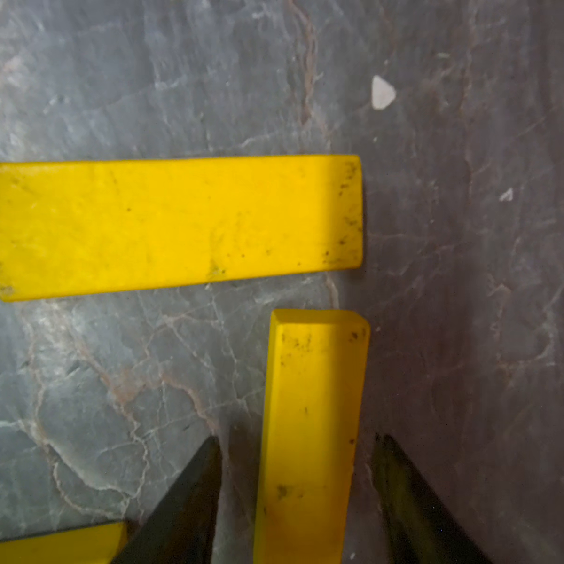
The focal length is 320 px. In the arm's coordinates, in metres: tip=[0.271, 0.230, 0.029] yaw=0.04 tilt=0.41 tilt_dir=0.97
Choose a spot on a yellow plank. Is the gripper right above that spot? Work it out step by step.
Yellow plank: pixel (312, 414)
Where the gripper would land: (296, 456)
Error right in the picture ≈ 0.003 m
Error up in the picture ≈ 0.017 m
Picture right, in the arm's axes = (cos(yaw), sin(yaw)) = (cos(0.04), sin(0.04)) = (0.999, 0.040)
Picture up, in the arm's axes = (-sin(yaw), cos(yaw)) = (-0.040, 0.999)
Move = error right × picture right + error up × picture up = 0.003 × (0.999, 0.040) + 0.017 × (-0.040, 0.999) = (0.002, 0.017) m
Goal = tip + move = (0.271, 0.230) + (0.002, 0.017) = (0.273, 0.247) m
Length of the move = √(0.002² + 0.017²) = 0.017 m
Lined up (within 0.02 m)? 0.017 < 0.02, so yes
